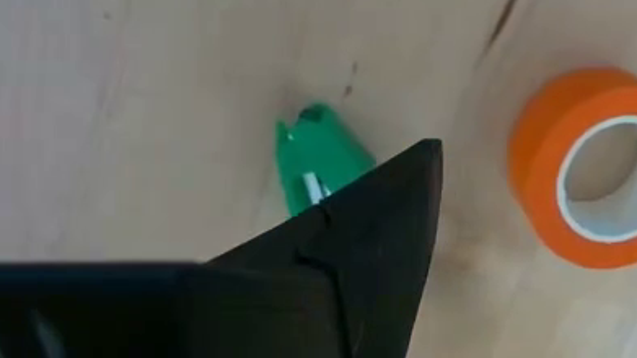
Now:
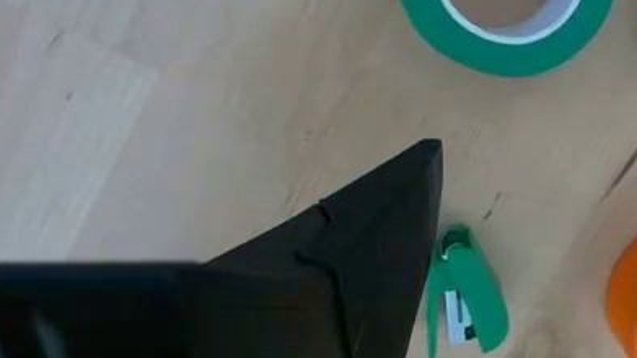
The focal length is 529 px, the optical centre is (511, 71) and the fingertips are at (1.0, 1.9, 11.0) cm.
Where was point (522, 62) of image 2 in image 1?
out of view
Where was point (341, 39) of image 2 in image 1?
out of view
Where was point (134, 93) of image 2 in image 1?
out of view
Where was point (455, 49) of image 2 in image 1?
out of view
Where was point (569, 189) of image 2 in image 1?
[442, 50]
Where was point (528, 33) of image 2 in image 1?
out of view
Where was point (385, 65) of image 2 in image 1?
out of view
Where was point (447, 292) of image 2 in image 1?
[305, 175]
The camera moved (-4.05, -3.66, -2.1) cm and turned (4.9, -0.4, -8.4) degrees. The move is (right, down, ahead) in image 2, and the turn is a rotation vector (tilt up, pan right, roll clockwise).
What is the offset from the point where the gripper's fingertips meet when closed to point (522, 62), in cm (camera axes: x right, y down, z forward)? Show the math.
Match in image 1: out of view, so can't triangulate
Depth ~ 14.6 cm
Right of the camera = (x - centre x) * depth / focal length = (522 - 511) * 14.6 / 529 = 0.3 cm
Down from the camera = (y - centre y) * depth / focal length = (62 - 71) * 14.6 / 529 = -0.2 cm
From the fingertips = (right, down, depth) - fingertips = (0.3, -0.2, 14.6) - (1.0, 1.9, 11.0) = (-0.7, -2.1, 3.6) cm
Is that point where the fingertips would close? no
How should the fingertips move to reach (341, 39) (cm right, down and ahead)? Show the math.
Match in image 1: out of view, so can't triangulate
Depth ~ 15.5 cm
Right of the camera = (x - centre x) * depth / focal length = (341 - 511) * 15.5 / 529 = -5.0 cm
Down from the camera = (y - centre y) * depth / focal length = (39 - 71) * 15.5 / 529 = -0.9 cm
From the fingertips = (right, down, depth) - fingertips = (-5.0, -0.9, 15.5) - (1.0, 1.9, 11.0) = (-6.0, -2.8, 4.5) cm
Is that point where the fingertips would close? no
